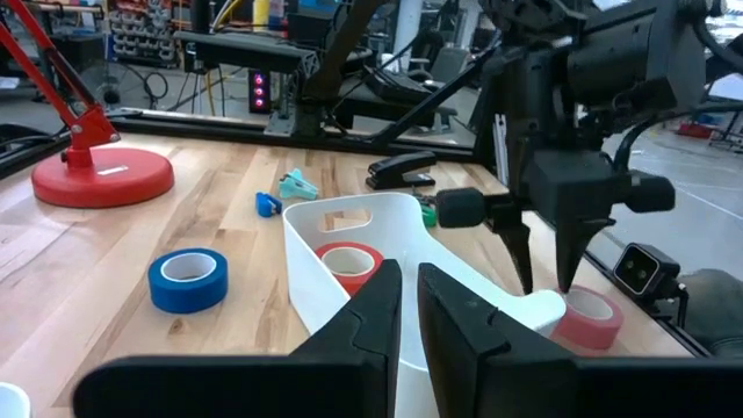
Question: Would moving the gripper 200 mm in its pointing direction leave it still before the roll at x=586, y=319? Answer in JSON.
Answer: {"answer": false}

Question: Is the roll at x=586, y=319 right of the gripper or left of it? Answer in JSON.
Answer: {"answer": "right"}

